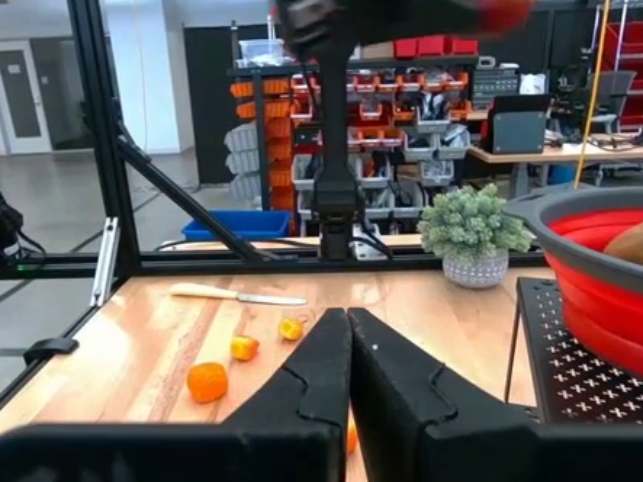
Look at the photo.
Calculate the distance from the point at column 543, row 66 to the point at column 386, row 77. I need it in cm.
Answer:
Around 302.9 cm
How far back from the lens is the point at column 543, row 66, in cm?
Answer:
Around 454.0 cm
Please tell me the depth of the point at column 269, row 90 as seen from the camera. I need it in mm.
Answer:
Around 2569 mm
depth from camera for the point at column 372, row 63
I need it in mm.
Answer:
Around 2221 mm
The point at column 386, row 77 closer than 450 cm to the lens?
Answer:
Yes
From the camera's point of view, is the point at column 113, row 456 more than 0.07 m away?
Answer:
No
